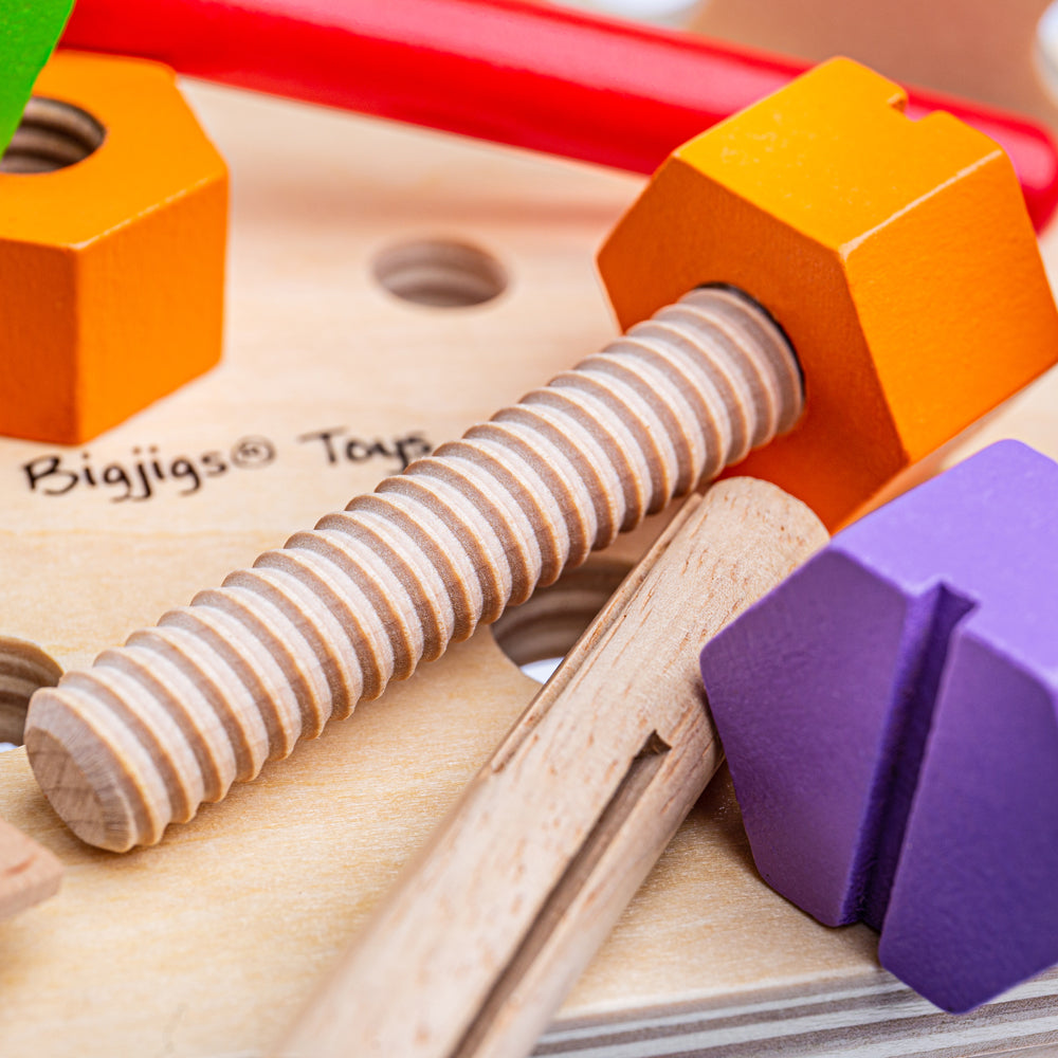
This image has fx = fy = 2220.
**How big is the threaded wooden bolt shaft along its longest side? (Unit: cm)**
7.2 cm

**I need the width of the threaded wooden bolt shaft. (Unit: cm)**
1.4 cm

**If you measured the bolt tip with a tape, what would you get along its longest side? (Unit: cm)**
1.3 cm

